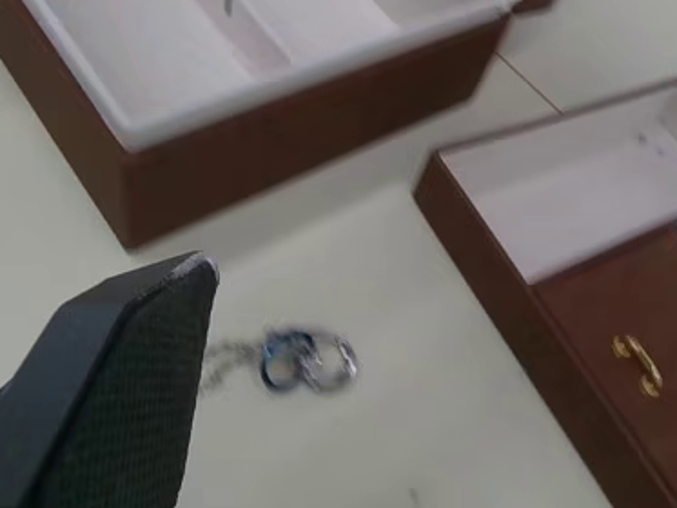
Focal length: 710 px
Input: depth from camera for the surface at (291, 358)
Options: 42.0cm | 7.3cm | 23.4cm | 13.1cm
Output: 23.4cm
Input: depth from camera for the surface at (558, 338)
Options: 22.6cm | 14.2cm | 8.9cm
Output: 22.6cm
Input: depth from camera for the surface at (618, 349)
Options: 12.1cm | 23.3cm
Output: 23.3cm
Input: depth from camera for the surface at (213, 22)
Options: 31.9cm | 20.0cm | 7.8cm | 12.5cm
Output: 31.9cm
